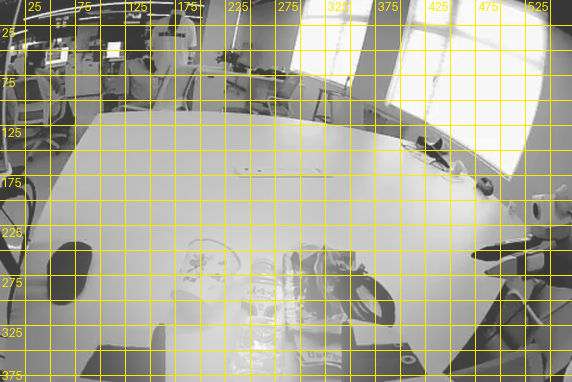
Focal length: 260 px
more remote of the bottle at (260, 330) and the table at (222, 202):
The table
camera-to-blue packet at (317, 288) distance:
0.319 meters
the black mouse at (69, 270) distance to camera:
0.269 meters
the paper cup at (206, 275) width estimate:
0.061 meters
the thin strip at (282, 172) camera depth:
0.677 meters
